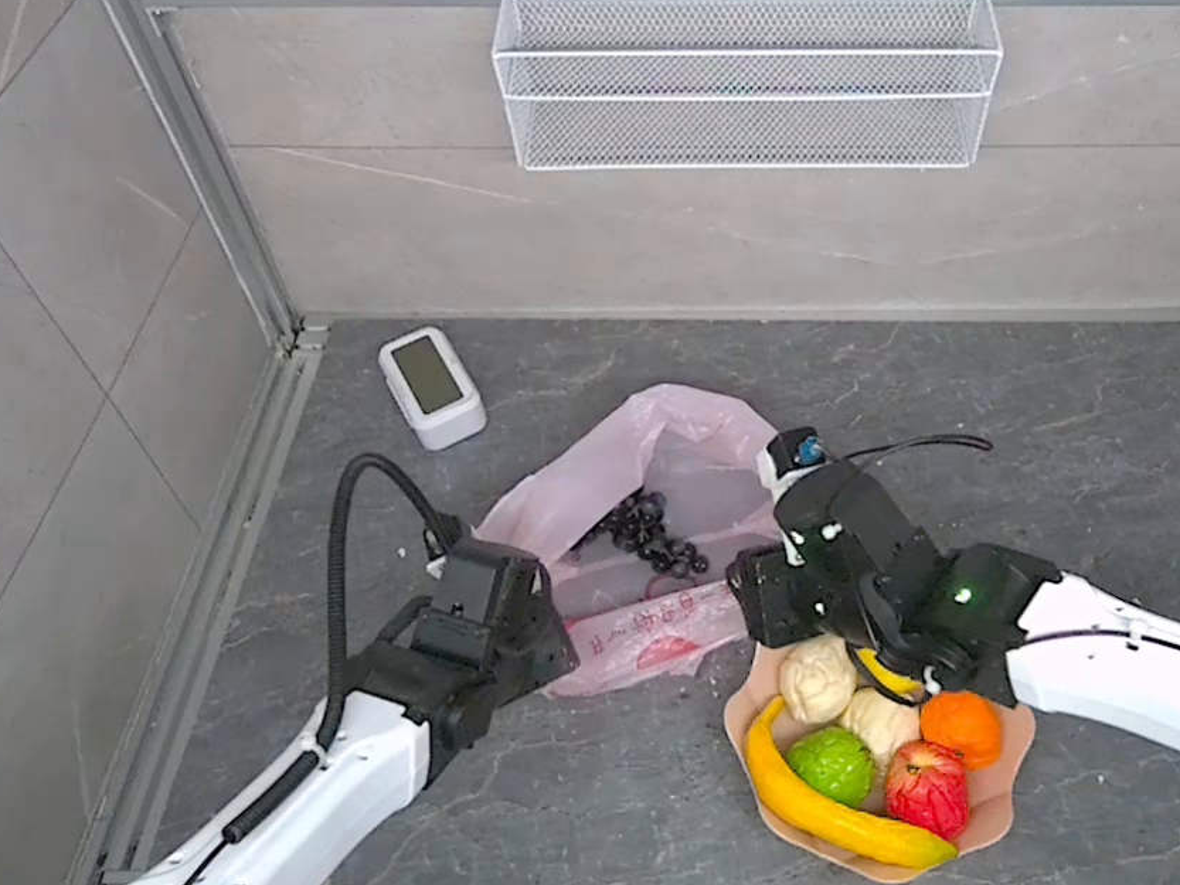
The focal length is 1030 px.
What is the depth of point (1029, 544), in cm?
103.7
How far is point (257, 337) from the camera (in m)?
1.24
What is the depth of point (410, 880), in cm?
83.2
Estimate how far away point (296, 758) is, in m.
0.54
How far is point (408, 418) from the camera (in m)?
1.10
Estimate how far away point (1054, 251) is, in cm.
119.6
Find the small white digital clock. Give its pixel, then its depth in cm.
(425, 375), 112.5 cm
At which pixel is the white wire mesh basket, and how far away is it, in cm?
(578, 88), 90.1 cm
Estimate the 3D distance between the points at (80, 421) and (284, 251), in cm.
34.5
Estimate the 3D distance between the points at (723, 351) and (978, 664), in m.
0.68
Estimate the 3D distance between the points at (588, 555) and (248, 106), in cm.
57.5
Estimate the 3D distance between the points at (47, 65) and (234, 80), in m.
0.19
